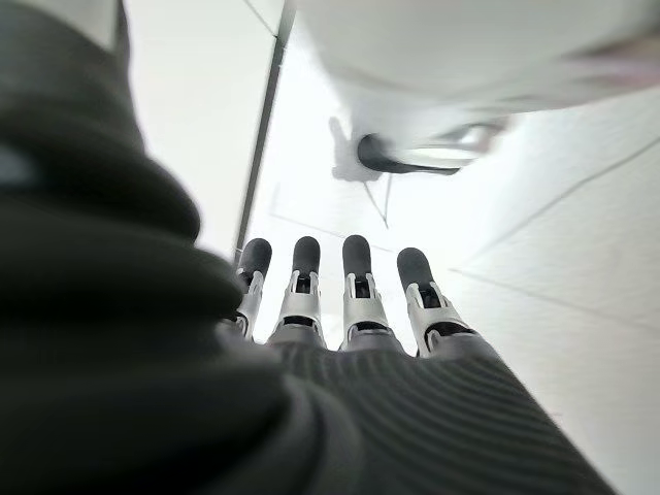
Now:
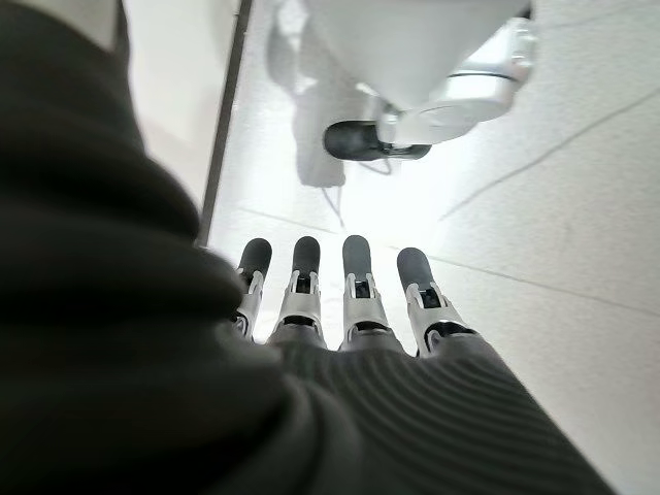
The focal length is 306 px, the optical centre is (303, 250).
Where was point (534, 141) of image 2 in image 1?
[581, 160]
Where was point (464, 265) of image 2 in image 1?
[501, 284]
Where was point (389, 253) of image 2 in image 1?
hidden
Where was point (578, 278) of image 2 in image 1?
[625, 304]
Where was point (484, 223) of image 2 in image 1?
[524, 242]
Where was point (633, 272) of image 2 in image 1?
out of view
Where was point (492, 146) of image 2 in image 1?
[535, 165]
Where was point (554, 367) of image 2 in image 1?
[594, 395]
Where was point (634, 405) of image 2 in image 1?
out of view
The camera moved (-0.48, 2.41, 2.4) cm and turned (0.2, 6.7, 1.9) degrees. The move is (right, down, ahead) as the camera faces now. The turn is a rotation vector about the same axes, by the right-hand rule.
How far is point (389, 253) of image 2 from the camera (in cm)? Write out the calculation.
Same point in image 1: hidden, so can't triangulate
Estimated depth ≈ 55.9 cm
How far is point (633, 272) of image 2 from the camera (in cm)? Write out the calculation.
Same point in image 1: out of view, so can't triangulate
Estimated depth ≈ 48.0 cm
